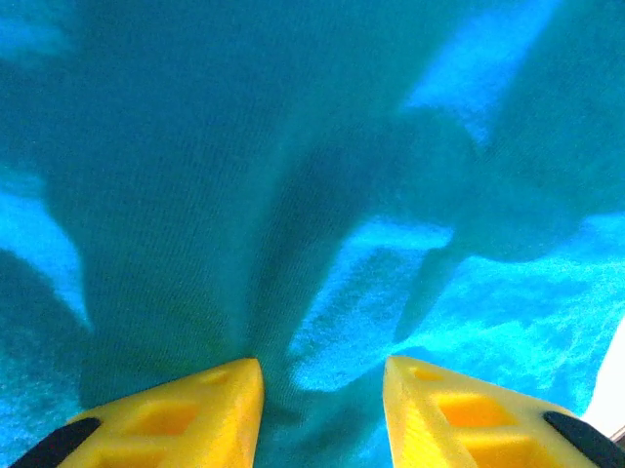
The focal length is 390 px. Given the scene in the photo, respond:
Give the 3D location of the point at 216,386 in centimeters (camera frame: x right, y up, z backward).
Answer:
(-1.9, -3.0, -7.5)

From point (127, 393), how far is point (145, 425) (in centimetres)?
1.1

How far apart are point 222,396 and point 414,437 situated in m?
0.04

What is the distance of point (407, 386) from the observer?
74 millimetres

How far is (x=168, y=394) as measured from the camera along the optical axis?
7.2 centimetres

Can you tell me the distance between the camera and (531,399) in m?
0.07

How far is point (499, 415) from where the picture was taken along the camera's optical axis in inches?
2.63

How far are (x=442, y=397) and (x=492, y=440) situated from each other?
1.3 centimetres

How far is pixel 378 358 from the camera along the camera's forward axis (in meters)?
0.10

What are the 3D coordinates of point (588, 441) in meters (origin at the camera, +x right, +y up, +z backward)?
(0.040, -0.030, -0.056)

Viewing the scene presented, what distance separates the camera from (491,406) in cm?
6.9

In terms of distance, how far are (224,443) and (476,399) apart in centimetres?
4.6

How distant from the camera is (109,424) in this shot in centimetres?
6.2

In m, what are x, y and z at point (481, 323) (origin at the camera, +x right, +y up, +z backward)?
(0.053, -0.028, -0.119)

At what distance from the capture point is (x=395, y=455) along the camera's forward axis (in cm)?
8.2

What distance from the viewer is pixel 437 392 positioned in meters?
0.07

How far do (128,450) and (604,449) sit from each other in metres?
0.07

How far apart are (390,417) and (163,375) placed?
51 mm
